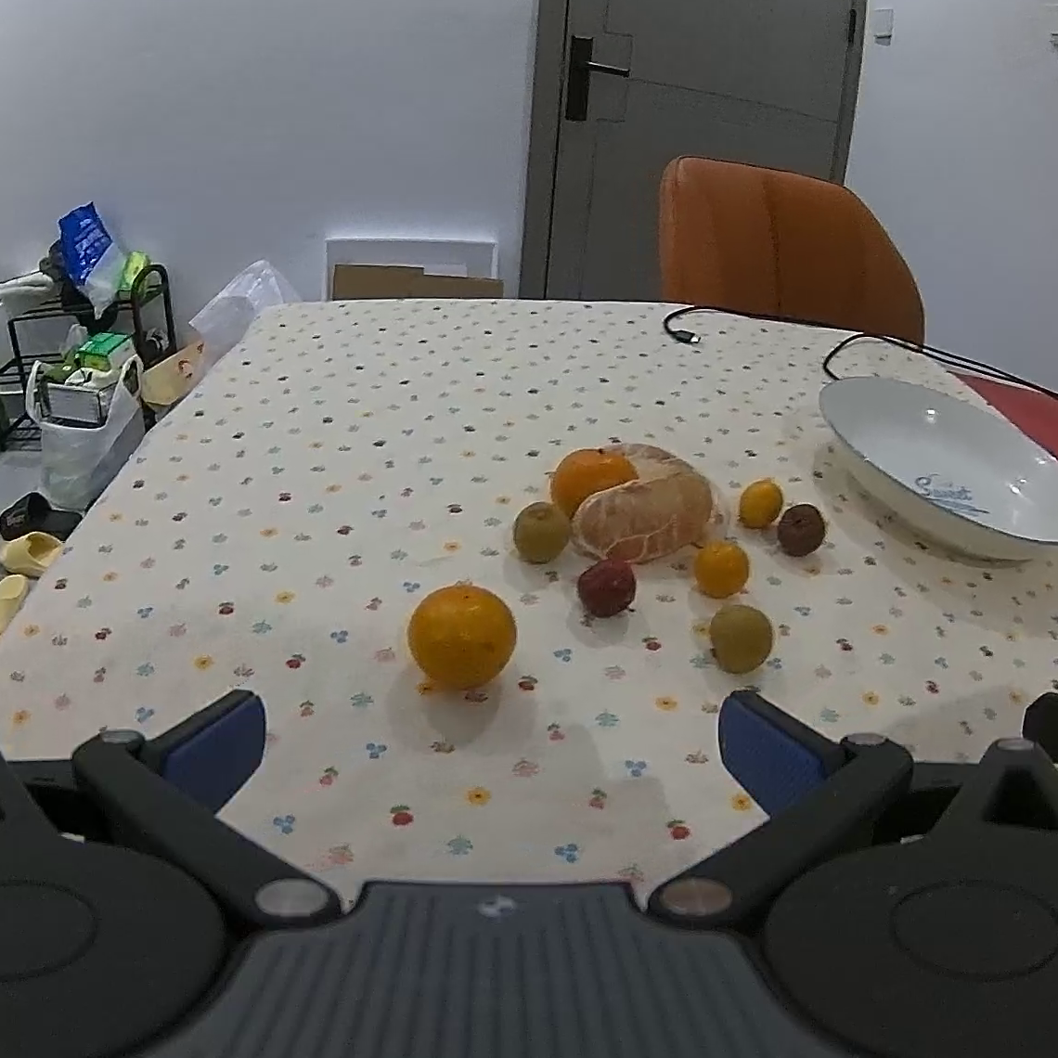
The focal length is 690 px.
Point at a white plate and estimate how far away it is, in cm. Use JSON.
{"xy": [954, 468], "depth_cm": 42.0}
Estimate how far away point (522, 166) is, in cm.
161.8
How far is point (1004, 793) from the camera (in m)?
0.07
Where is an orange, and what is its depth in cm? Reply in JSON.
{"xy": [464, 631], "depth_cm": 23.8}
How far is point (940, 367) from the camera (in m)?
0.62
